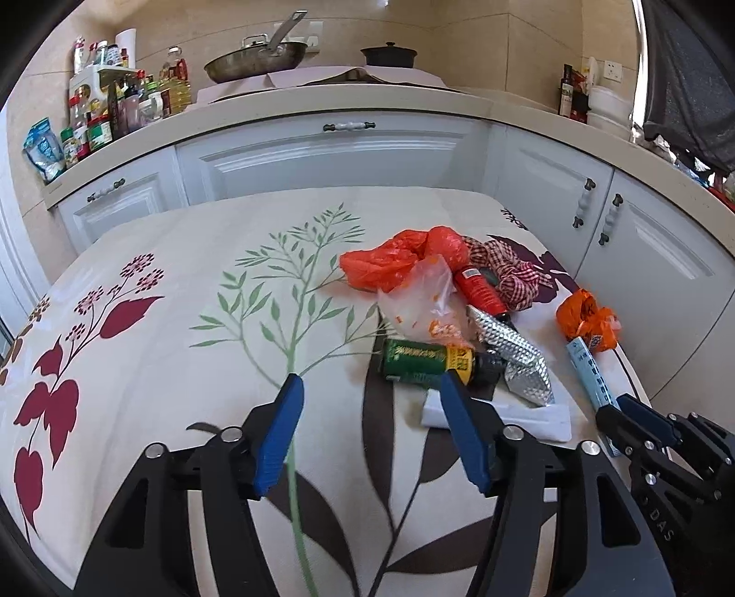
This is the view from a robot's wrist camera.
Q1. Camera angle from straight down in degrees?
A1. 49 degrees

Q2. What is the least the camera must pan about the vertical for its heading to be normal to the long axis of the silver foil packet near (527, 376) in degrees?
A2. 52 degrees

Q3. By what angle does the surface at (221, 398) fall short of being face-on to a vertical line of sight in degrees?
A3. 0 degrees

